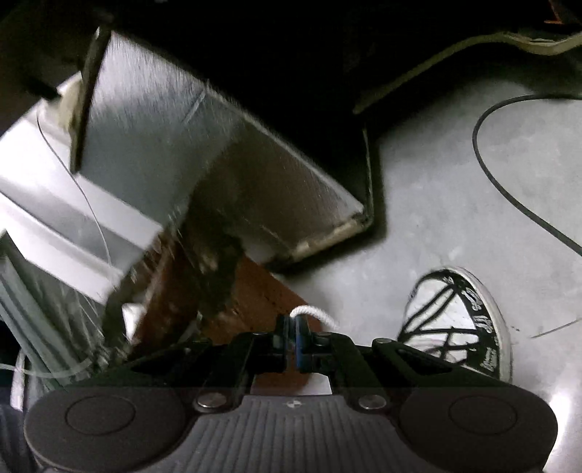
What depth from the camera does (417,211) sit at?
378 mm

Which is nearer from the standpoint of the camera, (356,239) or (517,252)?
(517,252)

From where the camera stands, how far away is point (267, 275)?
1.279ft

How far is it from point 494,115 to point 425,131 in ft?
0.503

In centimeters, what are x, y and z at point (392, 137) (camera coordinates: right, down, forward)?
(22.2, -26.1, 51.6)

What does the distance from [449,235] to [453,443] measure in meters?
0.334

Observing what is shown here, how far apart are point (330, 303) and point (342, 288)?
0.110 feet

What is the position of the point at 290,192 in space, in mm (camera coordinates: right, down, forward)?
(0, -89, 363)

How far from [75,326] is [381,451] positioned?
1.701 ft

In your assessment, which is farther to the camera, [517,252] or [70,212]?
[70,212]

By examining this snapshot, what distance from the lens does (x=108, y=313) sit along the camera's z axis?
34.3cm

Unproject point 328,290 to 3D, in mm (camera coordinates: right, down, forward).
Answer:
(64, 57, 458)

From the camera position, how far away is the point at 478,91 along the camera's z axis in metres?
0.352

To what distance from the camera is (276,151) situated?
308mm

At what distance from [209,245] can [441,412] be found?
276mm

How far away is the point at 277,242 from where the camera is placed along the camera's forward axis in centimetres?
46.0

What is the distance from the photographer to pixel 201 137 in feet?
0.989

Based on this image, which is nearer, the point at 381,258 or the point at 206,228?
the point at 206,228

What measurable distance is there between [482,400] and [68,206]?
111.1 cm

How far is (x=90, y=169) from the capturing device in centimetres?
35.9

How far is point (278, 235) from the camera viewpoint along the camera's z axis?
44.5 centimetres

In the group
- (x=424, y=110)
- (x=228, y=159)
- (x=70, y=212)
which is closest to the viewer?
(x=228, y=159)

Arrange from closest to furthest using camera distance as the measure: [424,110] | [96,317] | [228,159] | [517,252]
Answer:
[517,252]
[228,159]
[96,317]
[424,110]
